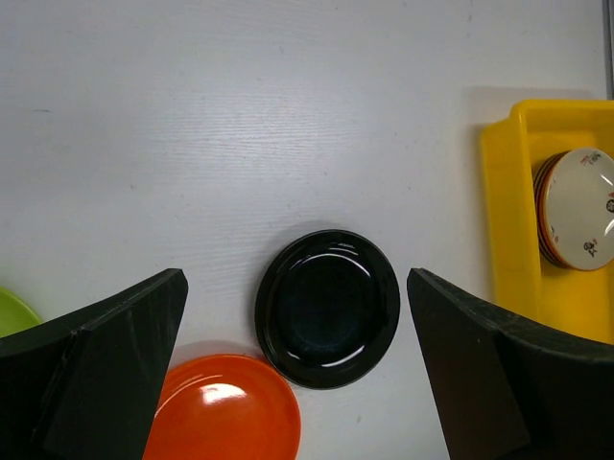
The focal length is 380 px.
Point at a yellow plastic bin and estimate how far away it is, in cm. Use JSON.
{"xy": [504, 220], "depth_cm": 42.5}
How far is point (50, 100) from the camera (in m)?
0.278
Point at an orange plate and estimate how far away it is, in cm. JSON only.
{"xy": [225, 407], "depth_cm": 32.2}
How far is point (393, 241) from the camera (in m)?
0.397
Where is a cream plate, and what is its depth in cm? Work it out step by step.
Position in the image: (580, 205)
Endpoints: (578, 149), (578, 268)
Span in the image = 268 − 149 = 119 px
Real span ≈ 14.7 cm
Depth = focal length × real span / span in the image = 380 × 14.7 / 119 = 46.9 cm
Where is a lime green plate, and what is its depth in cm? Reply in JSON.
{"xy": [11, 309], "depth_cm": 26.1}
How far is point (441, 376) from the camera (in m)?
0.115
